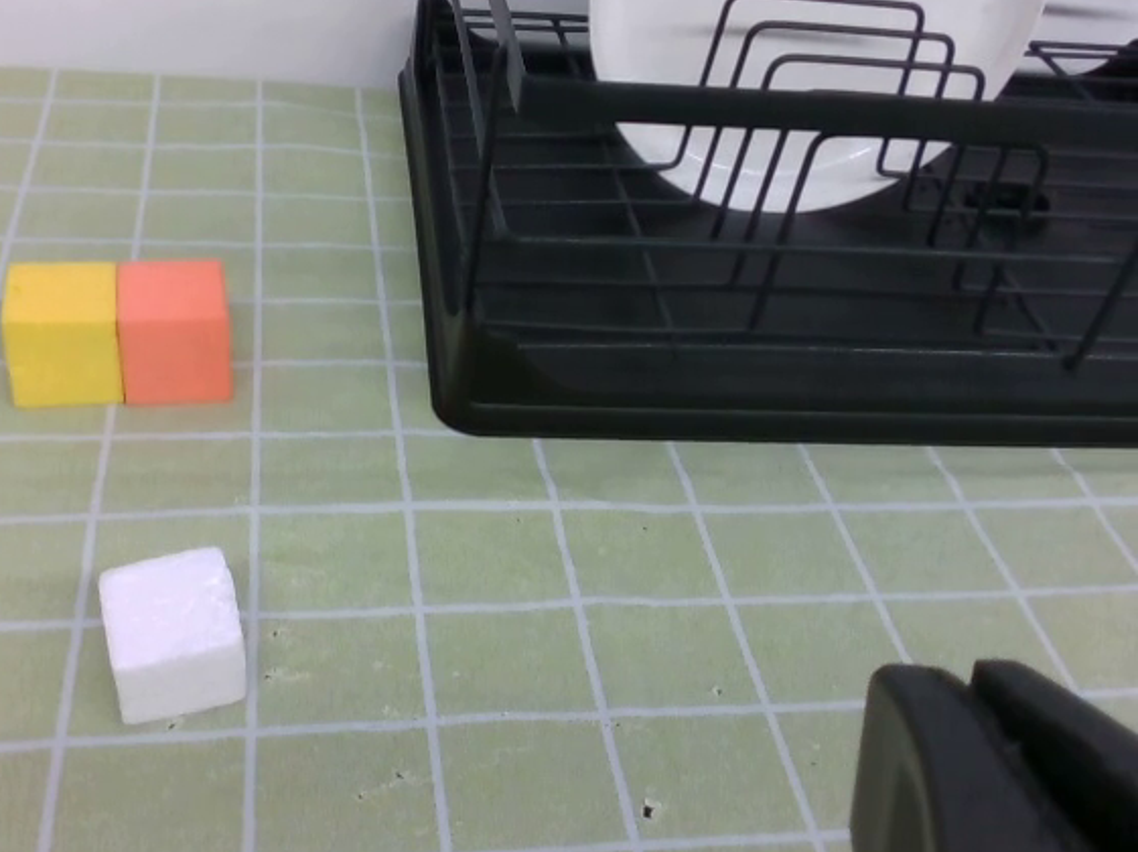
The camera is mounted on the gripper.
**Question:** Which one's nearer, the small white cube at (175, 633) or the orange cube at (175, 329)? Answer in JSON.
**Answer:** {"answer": "small white cube"}

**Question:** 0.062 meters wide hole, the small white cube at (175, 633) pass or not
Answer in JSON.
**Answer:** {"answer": true}

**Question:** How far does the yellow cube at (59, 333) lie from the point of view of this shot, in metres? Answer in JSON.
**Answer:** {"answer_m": 0.405}

